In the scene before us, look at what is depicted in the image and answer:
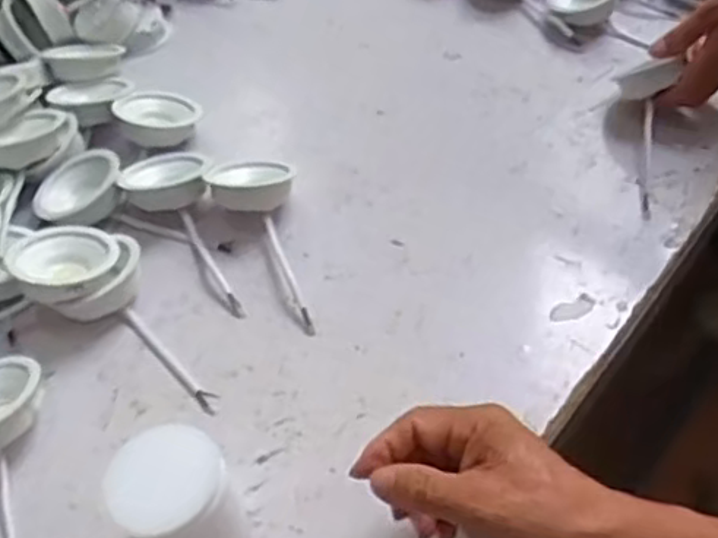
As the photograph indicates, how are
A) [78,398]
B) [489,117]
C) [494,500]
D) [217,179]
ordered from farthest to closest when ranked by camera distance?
1. [489,117]
2. [217,179]
3. [78,398]
4. [494,500]

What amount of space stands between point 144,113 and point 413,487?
440 mm

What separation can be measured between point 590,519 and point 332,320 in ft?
0.808

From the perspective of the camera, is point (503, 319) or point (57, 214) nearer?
point (503, 319)

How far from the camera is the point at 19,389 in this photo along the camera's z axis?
1.884 ft

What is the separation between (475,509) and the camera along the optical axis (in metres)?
0.412

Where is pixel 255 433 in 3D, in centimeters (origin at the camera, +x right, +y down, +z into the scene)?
(-6.5, 10.4, 55.9)

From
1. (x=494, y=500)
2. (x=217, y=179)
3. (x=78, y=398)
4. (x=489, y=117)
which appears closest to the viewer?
(x=494, y=500)

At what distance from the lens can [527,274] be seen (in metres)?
0.610

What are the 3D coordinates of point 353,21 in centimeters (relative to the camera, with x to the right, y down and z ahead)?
(-0.6, -25.1, 84.5)

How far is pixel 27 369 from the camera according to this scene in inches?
22.92

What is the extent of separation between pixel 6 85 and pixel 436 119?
1.195ft

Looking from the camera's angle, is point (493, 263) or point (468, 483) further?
point (493, 263)

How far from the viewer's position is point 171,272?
0.648m

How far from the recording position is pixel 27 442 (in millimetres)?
564

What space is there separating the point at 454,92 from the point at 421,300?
0.241 metres

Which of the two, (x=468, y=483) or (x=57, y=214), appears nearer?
(x=468, y=483)

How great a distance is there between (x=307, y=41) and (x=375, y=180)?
0.723ft

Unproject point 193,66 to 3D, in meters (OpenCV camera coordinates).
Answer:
(-0.151, -0.187, 0.786)

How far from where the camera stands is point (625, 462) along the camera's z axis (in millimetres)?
1373

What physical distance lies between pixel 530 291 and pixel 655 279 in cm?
9.0

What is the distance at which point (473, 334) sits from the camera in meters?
0.586

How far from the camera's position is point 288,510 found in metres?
0.526
